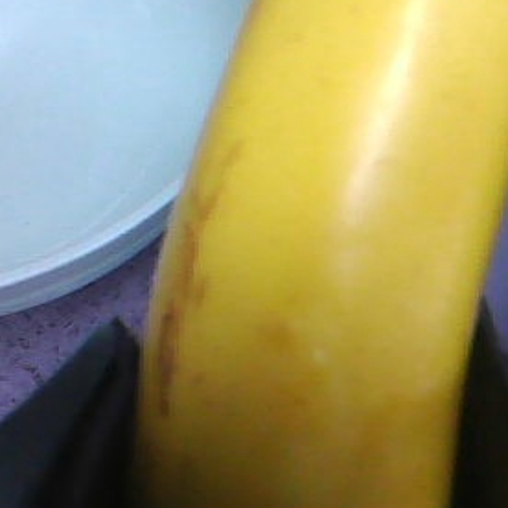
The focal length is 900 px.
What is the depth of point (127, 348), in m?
0.116
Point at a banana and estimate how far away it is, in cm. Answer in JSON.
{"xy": [328, 249], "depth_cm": 9.4}
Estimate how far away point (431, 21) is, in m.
0.099
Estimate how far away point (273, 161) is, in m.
0.097
